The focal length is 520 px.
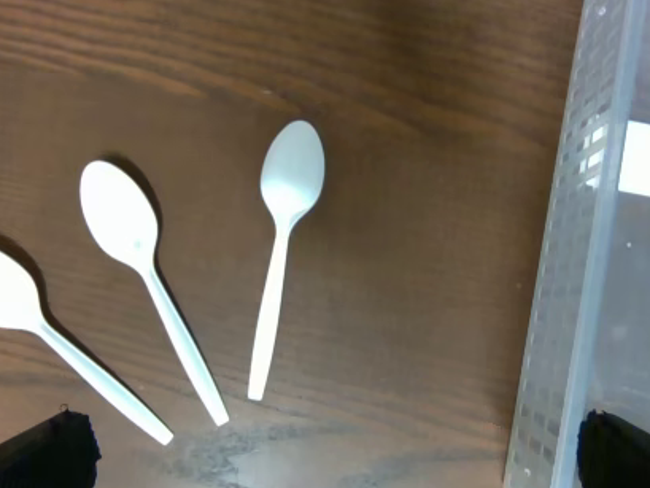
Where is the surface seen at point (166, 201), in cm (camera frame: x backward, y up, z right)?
(-31.4, 2.6, -9.6)

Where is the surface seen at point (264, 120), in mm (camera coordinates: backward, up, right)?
(-319, 76, -37)

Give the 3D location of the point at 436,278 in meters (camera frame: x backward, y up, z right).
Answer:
(-0.310, -0.021, 0.067)

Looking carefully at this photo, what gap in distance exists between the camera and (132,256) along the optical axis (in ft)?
1.001

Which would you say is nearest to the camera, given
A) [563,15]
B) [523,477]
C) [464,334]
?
[523,477]

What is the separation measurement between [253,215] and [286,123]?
60mm

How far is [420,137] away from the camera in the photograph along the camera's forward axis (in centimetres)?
31.9

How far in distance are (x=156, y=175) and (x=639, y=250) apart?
29.7 cm

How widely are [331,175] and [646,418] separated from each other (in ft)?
0.782

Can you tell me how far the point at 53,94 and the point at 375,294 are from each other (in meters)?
0.233

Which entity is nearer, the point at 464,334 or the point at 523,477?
the point at 523,477

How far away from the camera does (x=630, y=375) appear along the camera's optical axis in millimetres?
303

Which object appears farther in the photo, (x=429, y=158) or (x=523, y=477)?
(x=429, y=158)

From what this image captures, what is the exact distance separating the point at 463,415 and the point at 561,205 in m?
0.135

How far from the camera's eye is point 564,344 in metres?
0.247

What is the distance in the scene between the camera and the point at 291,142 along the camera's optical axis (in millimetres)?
315

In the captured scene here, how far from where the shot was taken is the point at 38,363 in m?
0.303

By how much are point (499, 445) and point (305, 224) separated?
0.175 m

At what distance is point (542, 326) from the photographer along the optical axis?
0.947 ft

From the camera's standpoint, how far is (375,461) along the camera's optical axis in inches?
11.75

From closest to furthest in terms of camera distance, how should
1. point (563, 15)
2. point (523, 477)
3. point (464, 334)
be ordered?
point (523, 477) < point (464, 334) < point (563, 15)

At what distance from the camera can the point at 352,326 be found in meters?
0.307
